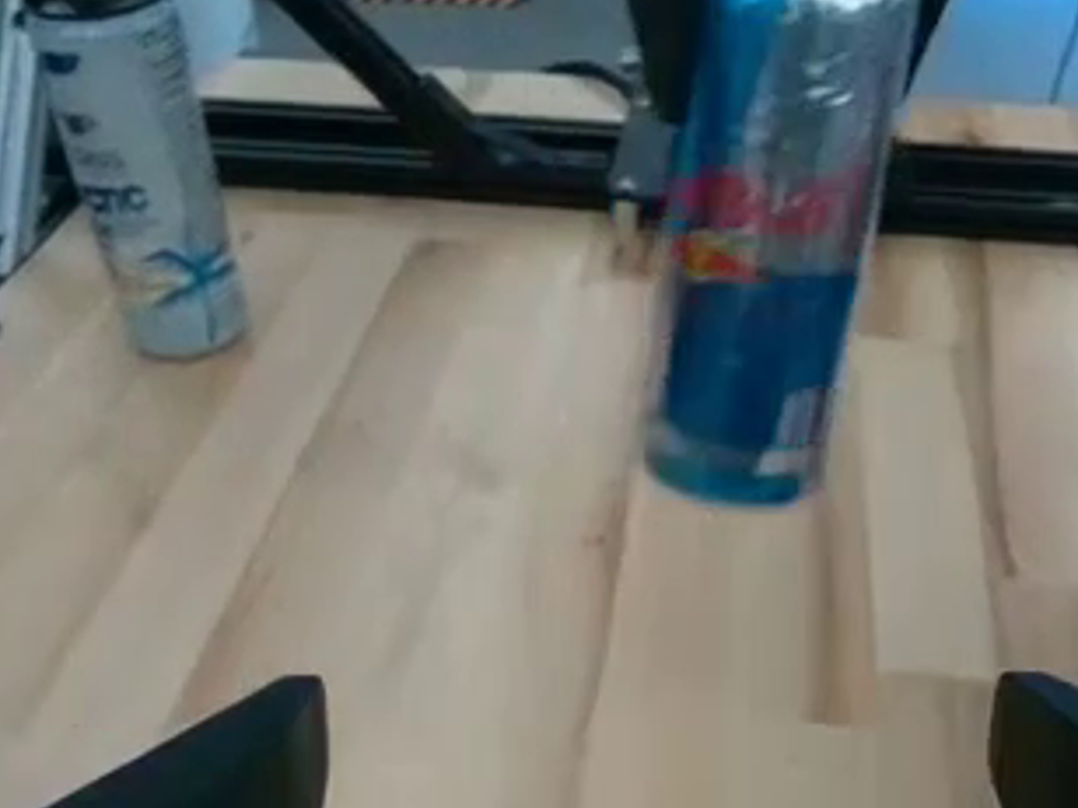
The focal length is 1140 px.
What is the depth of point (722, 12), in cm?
23.7
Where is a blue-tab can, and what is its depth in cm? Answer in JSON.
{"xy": [810, 5], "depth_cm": 22.9}
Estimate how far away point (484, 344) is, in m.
0.533
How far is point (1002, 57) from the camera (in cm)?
296.4
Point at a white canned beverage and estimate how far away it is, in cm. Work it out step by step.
Pixel: (103, 12)
Endpoints: (74, 180), (209, 144)
Span in the image = √((209 − 74)² + (180 − 144)²) = 140 px
True span ≈ 5.6 cm
Depth = focal length × true span ÷ span in the image = 1140 × 5.6 ÷ 140 = 45.6 cm
